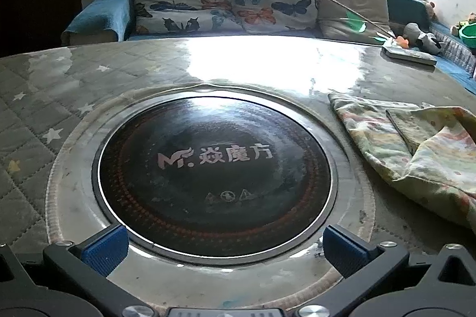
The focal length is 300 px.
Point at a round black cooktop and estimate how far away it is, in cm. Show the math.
Pixel: (200, 175)
Endpoints: (94, 176), (331, 176)
Apparent size = 331 - 94 = 237 px
Actual size ~ 22.4 cm
Depth = focal length * actual size / apparent size = 300 * 22.4 / 237 = 28.4 cm
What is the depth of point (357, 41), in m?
1.661
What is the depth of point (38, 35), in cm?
190.4
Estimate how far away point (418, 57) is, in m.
0.588
